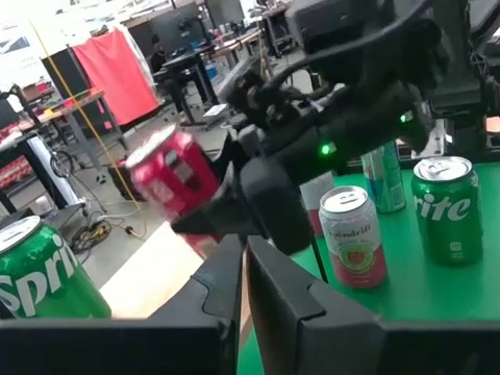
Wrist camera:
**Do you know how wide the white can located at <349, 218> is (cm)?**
Looks like 6.2 cm.

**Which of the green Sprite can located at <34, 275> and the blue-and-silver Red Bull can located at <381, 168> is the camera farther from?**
That would be the blue-and-silver Red Bull can.

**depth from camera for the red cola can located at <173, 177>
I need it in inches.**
It's 10.3 in away.

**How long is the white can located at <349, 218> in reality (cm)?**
close to 13.0 cm

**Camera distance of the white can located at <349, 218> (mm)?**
I'd estimate 385 mm.

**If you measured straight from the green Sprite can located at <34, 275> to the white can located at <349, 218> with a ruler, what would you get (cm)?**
Around 32.2 cm, point to point.

